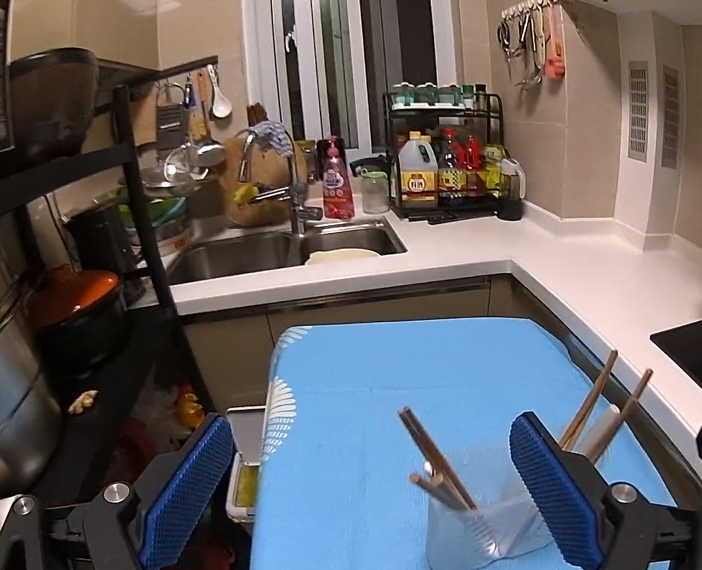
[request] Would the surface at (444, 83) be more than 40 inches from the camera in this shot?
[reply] Yes.
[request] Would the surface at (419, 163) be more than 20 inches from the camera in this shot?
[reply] Yes.
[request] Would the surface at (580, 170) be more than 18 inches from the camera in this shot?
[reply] Yes.
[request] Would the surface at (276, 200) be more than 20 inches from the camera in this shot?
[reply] Yes.
